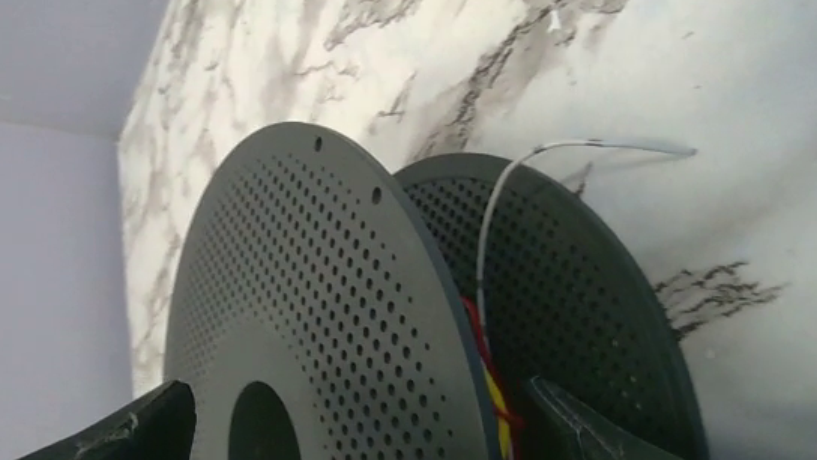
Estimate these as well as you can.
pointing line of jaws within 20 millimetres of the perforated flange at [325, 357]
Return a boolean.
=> true
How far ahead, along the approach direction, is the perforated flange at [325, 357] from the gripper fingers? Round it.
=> around 1 centimetre
